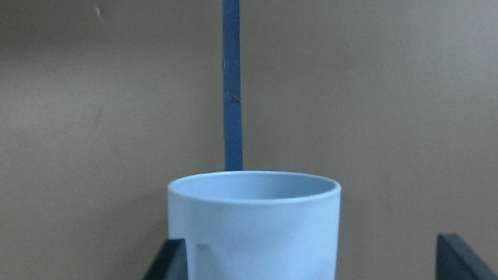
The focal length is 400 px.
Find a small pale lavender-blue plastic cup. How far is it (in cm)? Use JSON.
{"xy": [258, 230], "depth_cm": 14.7}
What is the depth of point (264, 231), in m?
0.147
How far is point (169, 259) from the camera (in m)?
0.129
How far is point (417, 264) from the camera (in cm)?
23.4
